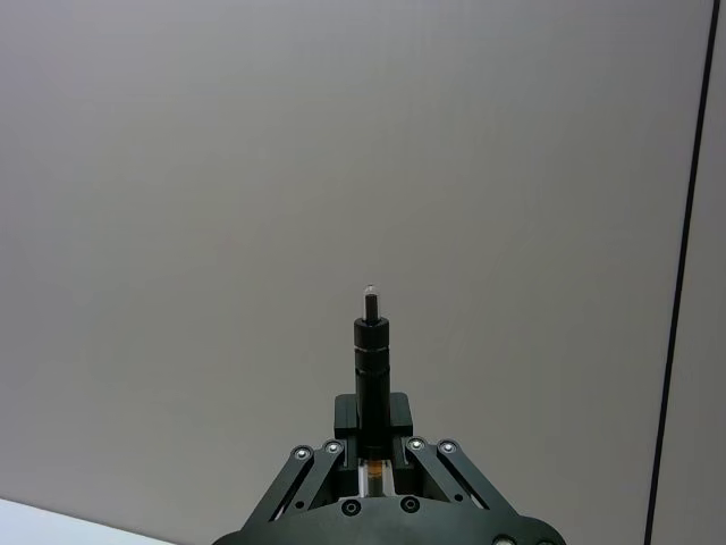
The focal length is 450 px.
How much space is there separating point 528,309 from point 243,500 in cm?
30.2

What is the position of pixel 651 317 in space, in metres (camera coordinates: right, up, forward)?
(0.202, -0.031, 0.308)

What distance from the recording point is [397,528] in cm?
9.1

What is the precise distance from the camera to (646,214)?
30.4cm

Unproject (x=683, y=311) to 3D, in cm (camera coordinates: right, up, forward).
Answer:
(22.0, -2.7, 30.3)

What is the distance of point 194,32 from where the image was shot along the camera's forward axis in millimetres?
378

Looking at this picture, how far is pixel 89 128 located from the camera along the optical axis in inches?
16.23

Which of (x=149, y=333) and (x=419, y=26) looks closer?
(x=419, y=26)

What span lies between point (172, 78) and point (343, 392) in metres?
0.307

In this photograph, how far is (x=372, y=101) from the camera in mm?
345

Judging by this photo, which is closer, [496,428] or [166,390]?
[496,428]

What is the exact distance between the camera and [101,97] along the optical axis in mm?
406

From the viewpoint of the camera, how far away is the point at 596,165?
31.0 cm

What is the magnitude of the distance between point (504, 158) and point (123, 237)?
0.342 m

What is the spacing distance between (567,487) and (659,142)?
0.255m

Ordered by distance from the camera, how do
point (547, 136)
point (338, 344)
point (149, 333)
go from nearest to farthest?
1. point (547, 136)
2. point (338, 344)
3. point (149, 333)

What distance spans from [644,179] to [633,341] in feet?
0.368

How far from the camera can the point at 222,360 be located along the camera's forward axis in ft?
1.305

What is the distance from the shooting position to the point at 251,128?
14.65 inches

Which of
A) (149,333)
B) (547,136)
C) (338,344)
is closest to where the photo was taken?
(547,136)

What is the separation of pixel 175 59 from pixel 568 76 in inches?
12.56

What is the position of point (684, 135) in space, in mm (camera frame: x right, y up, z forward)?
(215, 91, 295)

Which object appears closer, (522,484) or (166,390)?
(522,484)
